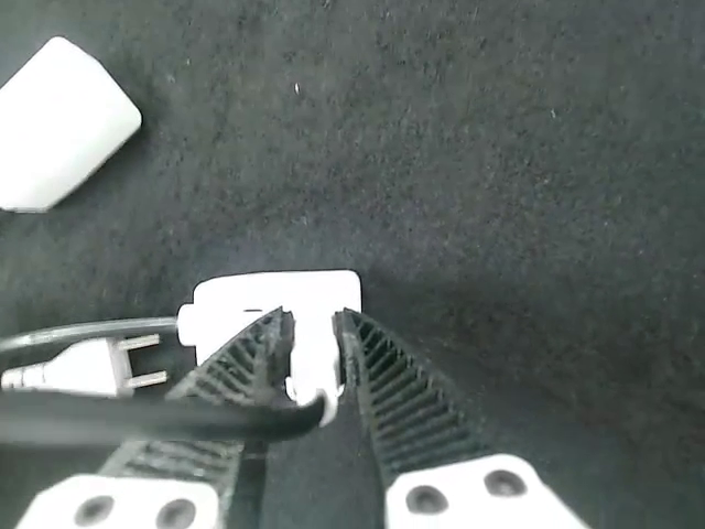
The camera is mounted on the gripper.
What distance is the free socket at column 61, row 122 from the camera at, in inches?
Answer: Roughly 5.8 inches from the viewpoint.
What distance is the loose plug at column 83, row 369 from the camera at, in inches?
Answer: Roughly 6.2 inches from the viewpoint.
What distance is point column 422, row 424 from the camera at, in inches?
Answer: Roughly 3.6 inches from the viewpoint.
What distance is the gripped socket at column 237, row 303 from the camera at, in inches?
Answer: Roughly 5.6 inches from the viewpoint.
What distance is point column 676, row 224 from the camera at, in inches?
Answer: Roughly 5.8 inches from the viewpoint.
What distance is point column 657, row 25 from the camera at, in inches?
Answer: Roughly 5.8 inches from the viewpoint.
